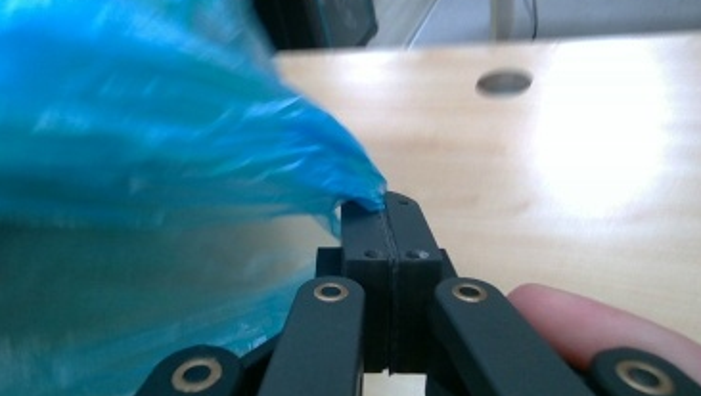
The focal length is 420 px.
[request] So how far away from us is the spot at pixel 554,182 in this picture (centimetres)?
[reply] approximately 29.3 cm
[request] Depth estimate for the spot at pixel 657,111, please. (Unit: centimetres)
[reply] approximately 32.2 cm
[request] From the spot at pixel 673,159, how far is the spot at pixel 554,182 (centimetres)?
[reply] approximately 7.8 cm
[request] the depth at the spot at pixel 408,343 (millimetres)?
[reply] approximately 82 mm
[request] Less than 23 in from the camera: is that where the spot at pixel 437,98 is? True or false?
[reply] true
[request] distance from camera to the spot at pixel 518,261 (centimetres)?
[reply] approximately 25.3 cm
